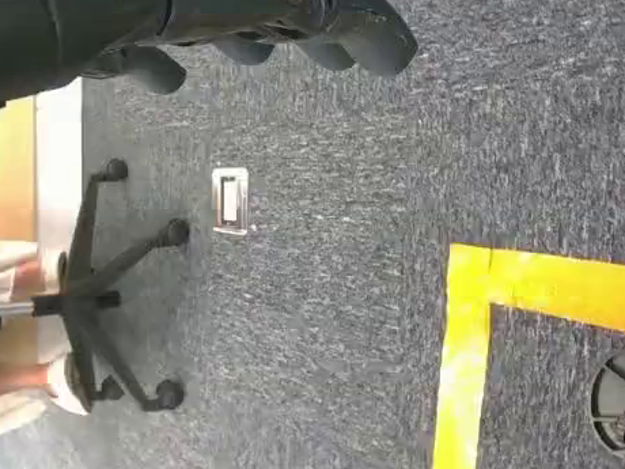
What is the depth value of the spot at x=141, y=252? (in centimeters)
The spot at x=141, y=252 sits about 69.8 cm away.
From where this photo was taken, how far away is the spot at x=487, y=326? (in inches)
It's roughly 17.0 in from the lens.
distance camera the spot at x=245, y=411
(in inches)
About 25.0 in.
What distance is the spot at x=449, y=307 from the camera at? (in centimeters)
Maybe 45.1 cm.
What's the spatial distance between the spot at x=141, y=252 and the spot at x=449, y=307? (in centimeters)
Roughly 39.9 cm.
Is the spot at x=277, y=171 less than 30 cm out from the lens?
No
